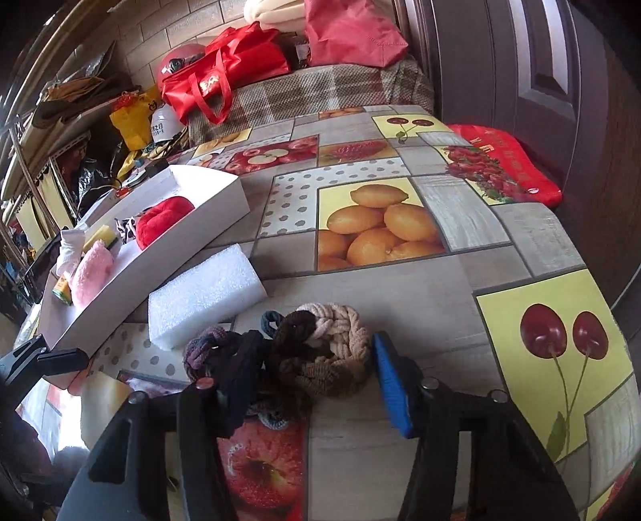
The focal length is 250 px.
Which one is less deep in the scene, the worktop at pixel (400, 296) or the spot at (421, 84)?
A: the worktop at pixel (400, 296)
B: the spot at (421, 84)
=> A: the worktop at pixel (400, 296)
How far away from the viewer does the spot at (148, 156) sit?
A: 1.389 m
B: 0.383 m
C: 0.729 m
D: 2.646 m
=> C: 0.729 m
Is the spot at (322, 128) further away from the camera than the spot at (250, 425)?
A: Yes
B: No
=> A: Yes
